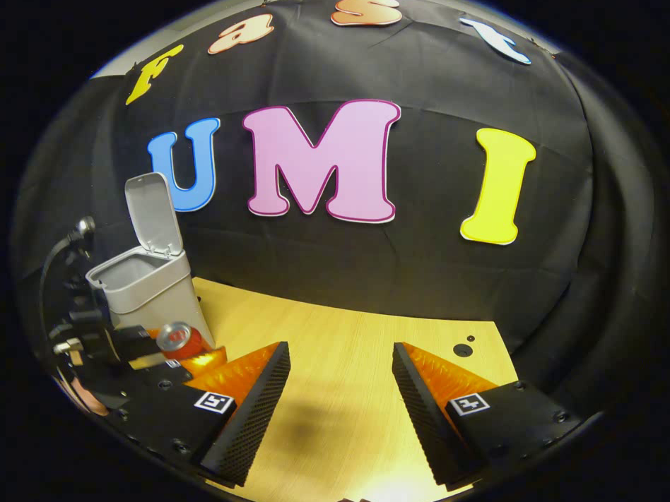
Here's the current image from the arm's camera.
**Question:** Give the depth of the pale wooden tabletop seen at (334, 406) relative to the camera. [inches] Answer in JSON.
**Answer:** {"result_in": 13.6}

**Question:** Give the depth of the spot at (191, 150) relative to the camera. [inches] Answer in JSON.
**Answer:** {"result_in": 18.8}

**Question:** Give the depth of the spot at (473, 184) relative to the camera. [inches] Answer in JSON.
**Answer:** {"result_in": 15.1}

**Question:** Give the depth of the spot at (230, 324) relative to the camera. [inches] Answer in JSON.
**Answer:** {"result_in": 22.5}

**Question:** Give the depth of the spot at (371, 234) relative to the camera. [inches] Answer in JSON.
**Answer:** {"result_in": 19.6}

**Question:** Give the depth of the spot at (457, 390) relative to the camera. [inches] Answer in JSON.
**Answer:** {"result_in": 3.0}

